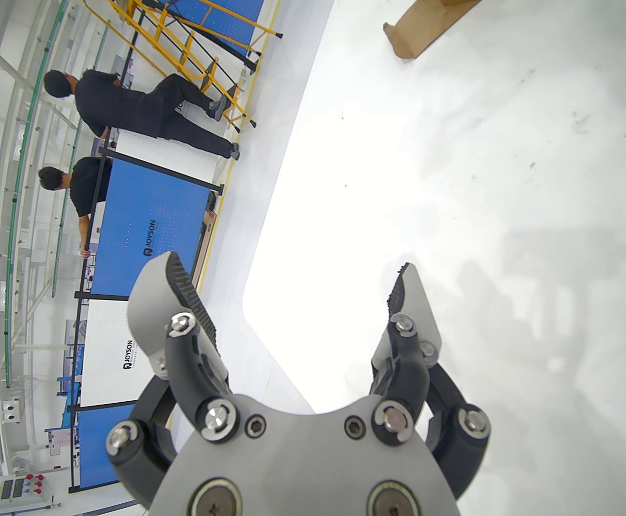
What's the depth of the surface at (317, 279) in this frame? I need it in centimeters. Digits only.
33.2

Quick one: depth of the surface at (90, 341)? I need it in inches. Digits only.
89.3

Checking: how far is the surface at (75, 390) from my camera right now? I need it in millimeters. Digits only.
2241

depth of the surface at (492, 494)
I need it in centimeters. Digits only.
15.6

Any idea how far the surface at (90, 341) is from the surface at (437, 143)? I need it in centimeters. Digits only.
322.0

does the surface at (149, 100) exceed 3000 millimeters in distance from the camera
No.

